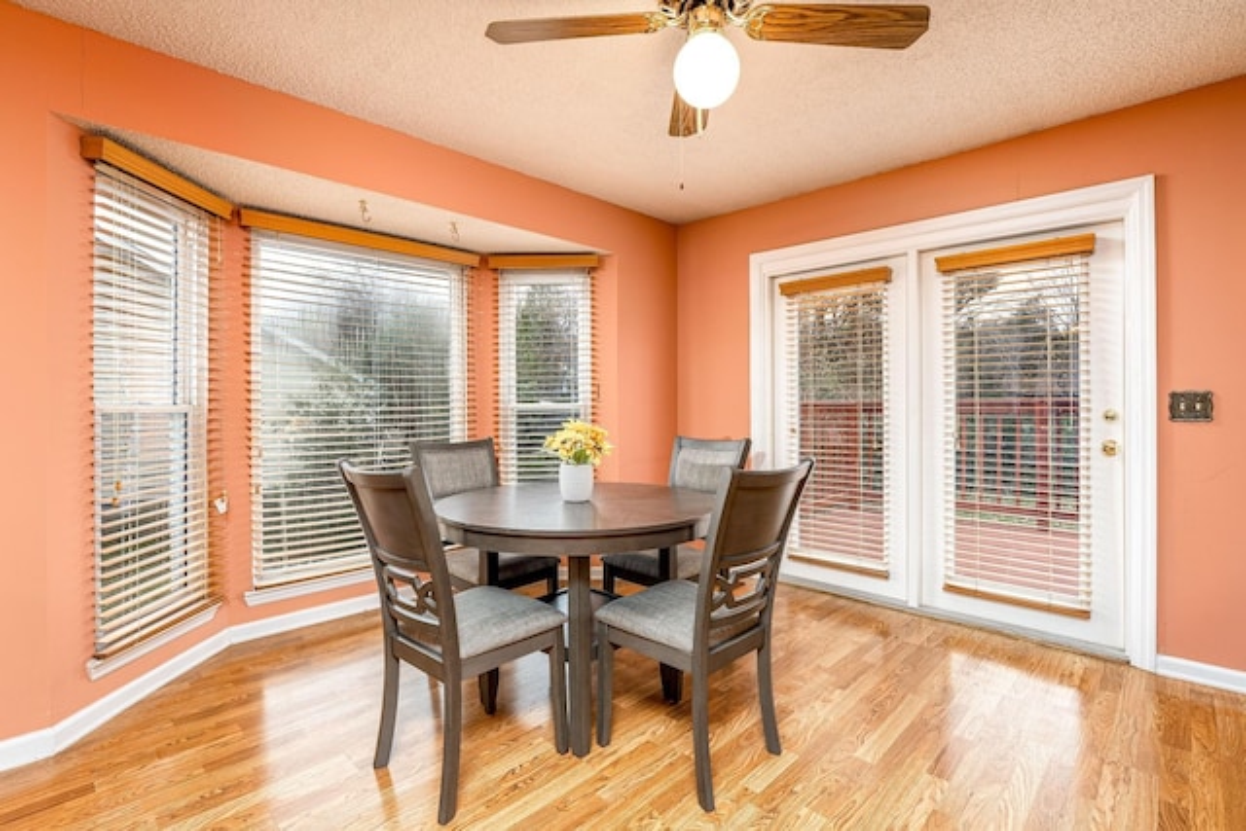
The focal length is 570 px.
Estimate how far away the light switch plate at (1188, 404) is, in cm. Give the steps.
Opposite edges: (1168, 406), (1214, 406)
Physical span ≈ 19.6 cm
Span in the image = 1214 − 1168 = 46 px
Depth = focal length × physical span / span in the image = 570 × 19.6 / 46 = 242.9 cm
